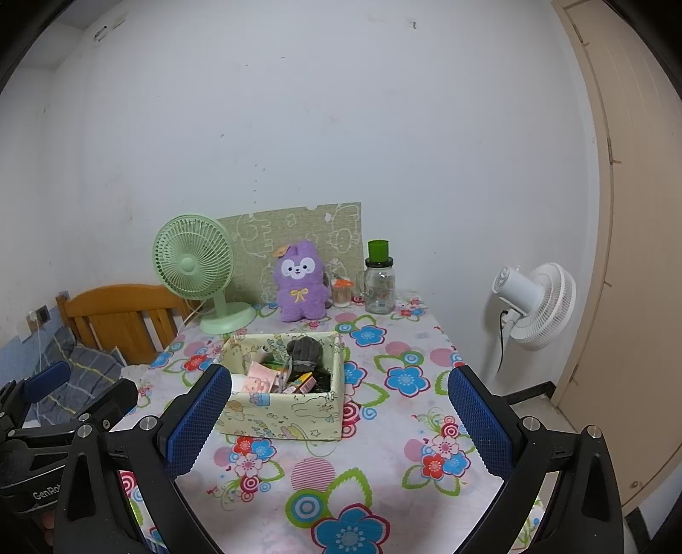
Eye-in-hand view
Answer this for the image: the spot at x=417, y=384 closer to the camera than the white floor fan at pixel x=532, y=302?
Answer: yes
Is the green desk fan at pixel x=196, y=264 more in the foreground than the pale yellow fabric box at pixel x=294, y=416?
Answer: no
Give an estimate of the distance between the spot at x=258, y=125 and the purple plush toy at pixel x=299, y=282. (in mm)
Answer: 471 mm
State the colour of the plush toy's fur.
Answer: Purple
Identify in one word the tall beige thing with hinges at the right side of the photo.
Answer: door
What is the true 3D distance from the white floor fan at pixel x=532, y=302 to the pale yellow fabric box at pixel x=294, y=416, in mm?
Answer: 716 mm
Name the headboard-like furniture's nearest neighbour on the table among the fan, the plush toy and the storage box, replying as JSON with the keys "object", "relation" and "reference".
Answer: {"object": "fan", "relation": "next to", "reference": "wooden headboard"}
